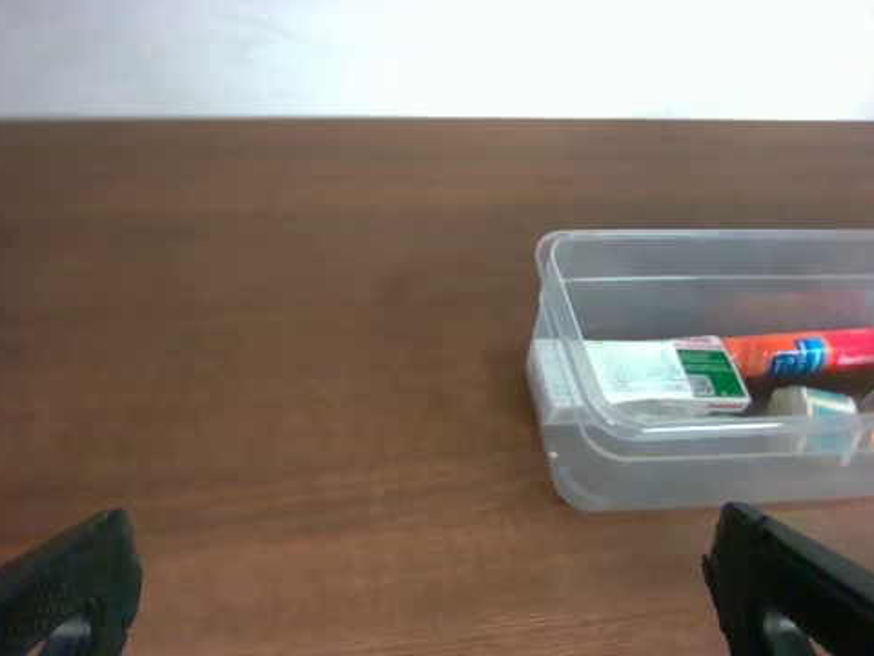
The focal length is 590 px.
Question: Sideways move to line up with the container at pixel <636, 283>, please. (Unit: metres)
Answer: right: 0.126 metres

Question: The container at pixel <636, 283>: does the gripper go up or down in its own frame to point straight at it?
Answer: down

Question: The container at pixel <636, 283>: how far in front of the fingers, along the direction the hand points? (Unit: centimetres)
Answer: 26.7 centimetres

